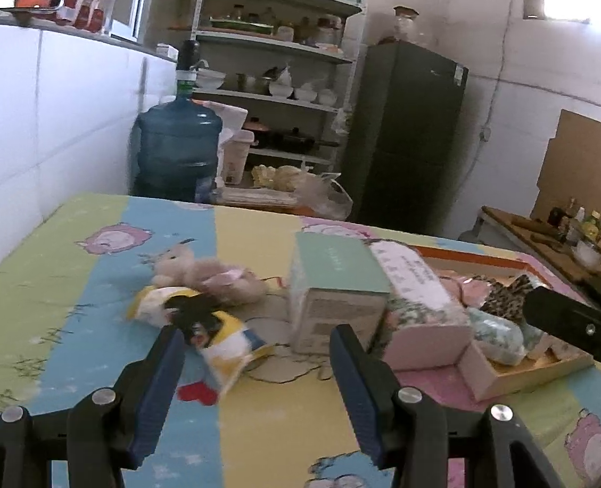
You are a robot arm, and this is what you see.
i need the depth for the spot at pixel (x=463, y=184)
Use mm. approx. 2046 millimeters
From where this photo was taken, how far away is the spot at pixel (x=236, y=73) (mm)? approx. 1860 millimeters
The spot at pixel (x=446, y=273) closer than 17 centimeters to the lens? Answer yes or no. no
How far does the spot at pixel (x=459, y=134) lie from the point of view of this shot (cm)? approx. 206.5 centimeters
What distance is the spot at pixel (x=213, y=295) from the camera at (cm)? approx. 25.1 centimeters
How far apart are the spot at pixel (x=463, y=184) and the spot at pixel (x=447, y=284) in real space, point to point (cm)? approx. 201.4 centimeters
